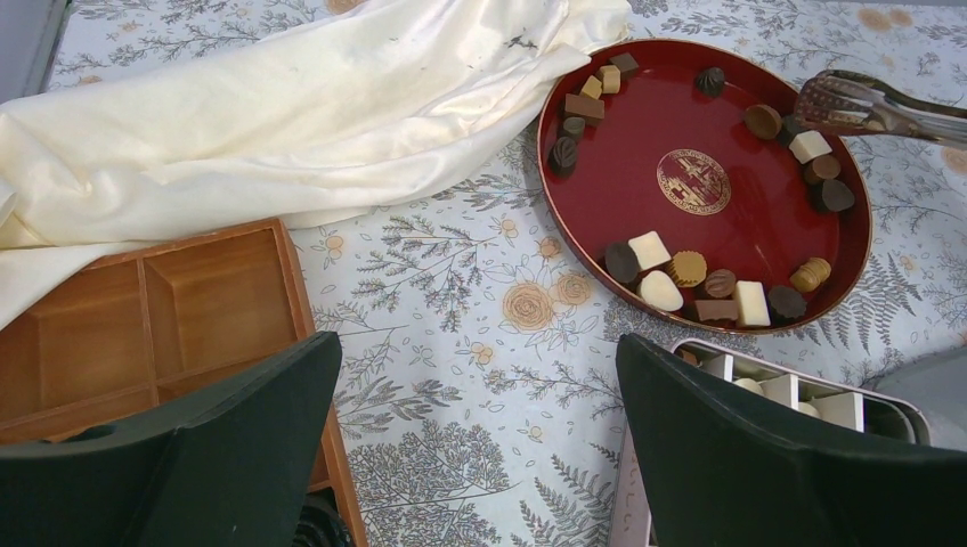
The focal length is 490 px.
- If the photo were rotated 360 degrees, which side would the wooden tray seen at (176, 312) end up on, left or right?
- left
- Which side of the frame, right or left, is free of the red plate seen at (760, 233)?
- left
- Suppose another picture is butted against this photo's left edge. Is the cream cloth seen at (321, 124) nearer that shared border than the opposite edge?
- yes
